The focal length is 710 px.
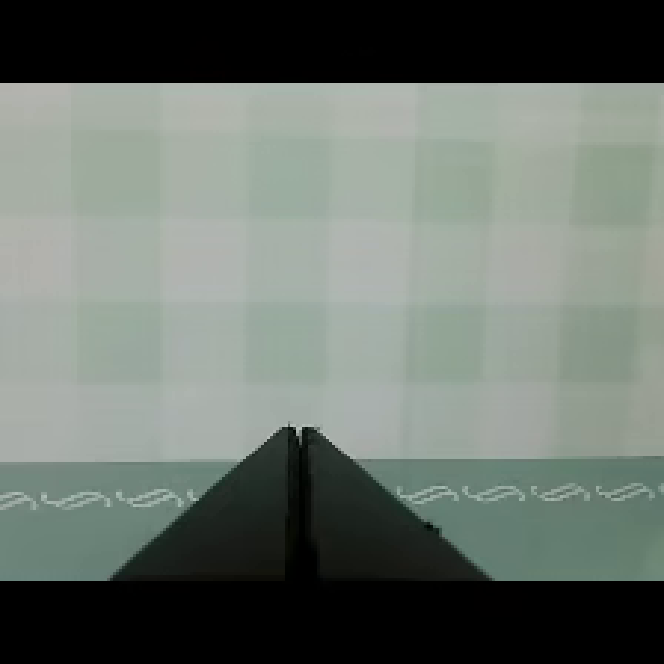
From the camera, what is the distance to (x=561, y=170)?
0.34m

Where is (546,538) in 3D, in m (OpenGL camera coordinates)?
(0.123, -0.101, -0.368)

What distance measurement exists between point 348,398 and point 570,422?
0.11 m

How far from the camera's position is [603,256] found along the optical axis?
35.1 centimetres

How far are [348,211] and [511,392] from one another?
0.398 feet

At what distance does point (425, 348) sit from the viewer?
1.148 ft

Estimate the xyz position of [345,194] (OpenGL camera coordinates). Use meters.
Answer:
(0.017, 0.071, -0.338)

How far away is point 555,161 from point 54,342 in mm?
255

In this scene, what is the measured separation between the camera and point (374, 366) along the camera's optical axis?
1.146 ft

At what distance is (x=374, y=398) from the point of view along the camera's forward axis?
351mm

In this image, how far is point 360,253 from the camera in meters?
0.34

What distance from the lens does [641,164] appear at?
13.66 inches

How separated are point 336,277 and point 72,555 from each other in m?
0.19

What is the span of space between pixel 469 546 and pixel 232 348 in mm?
159

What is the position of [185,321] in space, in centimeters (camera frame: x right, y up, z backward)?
(-5.9, 1.0, -33.9)

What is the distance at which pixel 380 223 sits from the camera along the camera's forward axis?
34.1cm

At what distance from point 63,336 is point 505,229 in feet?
0.71

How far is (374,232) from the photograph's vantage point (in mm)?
341
